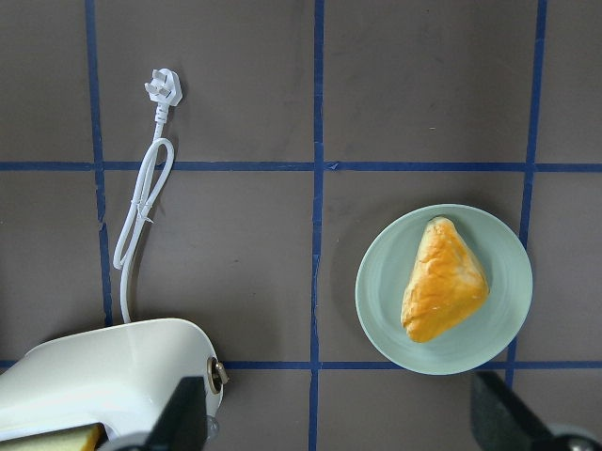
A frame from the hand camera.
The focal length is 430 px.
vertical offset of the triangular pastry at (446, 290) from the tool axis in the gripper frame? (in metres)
0.038 metres down
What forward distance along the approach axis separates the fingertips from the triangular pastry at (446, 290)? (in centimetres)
29.5 centimetres
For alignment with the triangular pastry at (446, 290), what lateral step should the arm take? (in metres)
0.138 metres to the right
